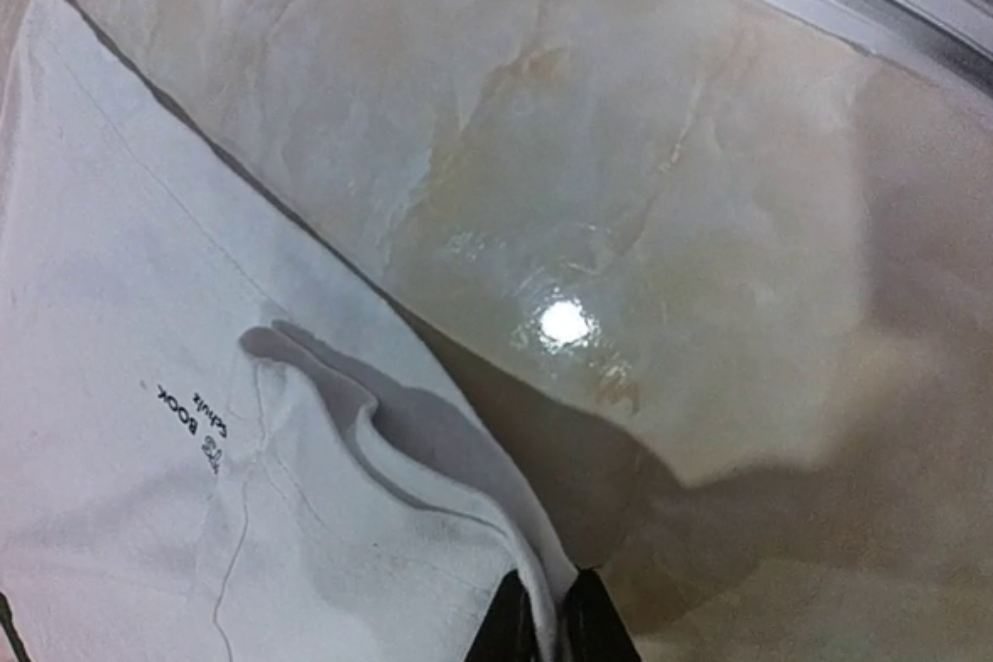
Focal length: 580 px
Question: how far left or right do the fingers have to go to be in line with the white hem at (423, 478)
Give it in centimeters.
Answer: Should be 2.4 centimeters left.

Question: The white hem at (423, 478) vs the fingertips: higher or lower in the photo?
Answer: In the photo, the white hem at (423, 478) appears higher than the fingertips.

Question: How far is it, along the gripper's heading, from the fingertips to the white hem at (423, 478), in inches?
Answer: It's 0.8 inches.

